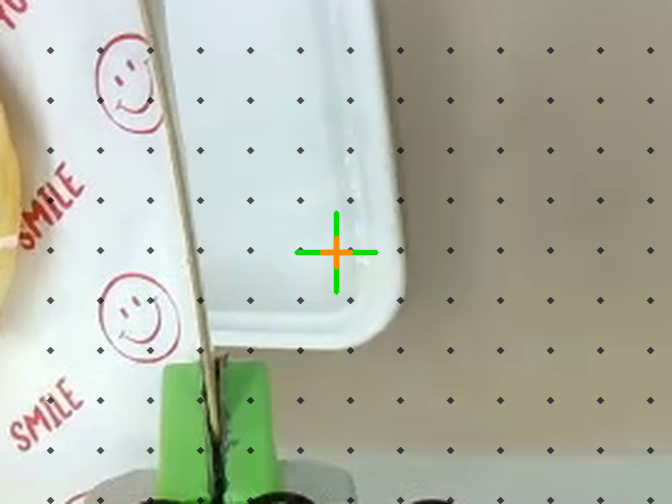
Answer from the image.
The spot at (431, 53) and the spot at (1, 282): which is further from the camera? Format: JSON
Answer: {"estimate": "spot at (431, 53)"}
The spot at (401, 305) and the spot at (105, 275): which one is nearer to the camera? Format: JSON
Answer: {"estimate": "spot at (105, 275)"}
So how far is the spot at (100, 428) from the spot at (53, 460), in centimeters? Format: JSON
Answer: {"estimate_cm": 1.6}
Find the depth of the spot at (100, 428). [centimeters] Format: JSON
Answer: {"estimate_cm": 18.4}
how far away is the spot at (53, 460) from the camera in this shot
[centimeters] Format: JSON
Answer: {"estimate_cm": 18.9}
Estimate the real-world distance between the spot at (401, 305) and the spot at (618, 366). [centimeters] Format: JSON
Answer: {"estimate_cm": 12.2}
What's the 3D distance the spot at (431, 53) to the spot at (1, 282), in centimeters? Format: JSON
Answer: {"estimate_cm": 29.3}
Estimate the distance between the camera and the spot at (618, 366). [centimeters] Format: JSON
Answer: {"estimate_cm": 46.0}
